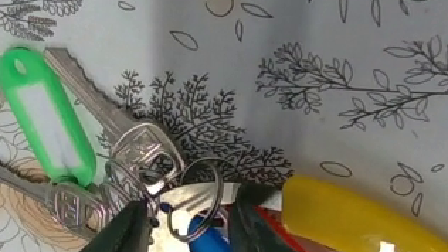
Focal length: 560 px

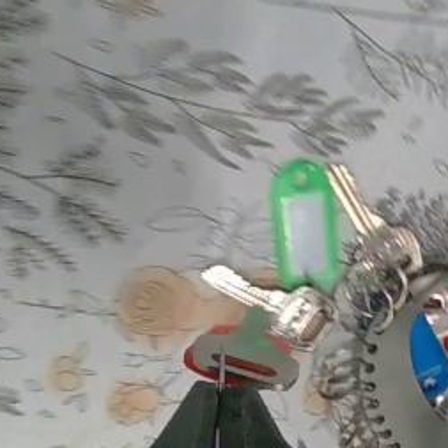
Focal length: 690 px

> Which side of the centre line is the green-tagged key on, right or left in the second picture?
Right.
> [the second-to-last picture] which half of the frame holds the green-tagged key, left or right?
Left.
